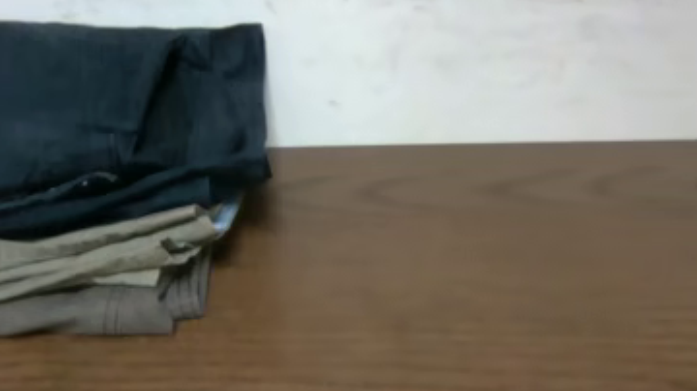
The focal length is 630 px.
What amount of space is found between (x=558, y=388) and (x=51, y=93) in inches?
15.28

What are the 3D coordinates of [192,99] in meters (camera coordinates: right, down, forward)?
(-0.116, -0.071, 0.486)

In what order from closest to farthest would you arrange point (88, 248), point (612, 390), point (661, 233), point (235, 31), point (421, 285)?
1. point (612, 390)
2. point (88, 248)
3. point (421, 285)
4. point (661, 233)
5. point (235, 31)

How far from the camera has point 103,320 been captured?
1.220 ft

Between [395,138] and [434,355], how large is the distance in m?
0.296

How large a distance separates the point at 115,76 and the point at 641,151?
47.8 cm

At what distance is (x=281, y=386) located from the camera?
33.5 cm

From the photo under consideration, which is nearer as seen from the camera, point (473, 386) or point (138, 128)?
point (473, 386)

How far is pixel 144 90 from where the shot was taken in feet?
1.526

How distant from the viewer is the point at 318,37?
1.854 feet

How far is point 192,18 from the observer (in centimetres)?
55.4

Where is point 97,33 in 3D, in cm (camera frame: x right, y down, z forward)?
(-18.8, -12.1, 49.6)

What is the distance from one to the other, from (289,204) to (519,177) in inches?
8.08

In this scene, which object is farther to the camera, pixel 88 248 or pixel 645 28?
pixel 645 28

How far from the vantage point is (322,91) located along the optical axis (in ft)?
1.931

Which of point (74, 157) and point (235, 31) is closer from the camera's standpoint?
point (74, 157)

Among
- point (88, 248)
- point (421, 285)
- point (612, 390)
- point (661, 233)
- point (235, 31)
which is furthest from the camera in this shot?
point (235, 31)

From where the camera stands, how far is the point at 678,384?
0.329 metres

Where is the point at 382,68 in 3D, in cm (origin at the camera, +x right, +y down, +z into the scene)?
(3.2, -11.4, 58.0)

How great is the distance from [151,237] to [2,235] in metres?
0.088

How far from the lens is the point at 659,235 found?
468 mm

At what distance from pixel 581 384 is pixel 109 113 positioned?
0.354m

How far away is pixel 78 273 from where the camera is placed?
14.43 inches
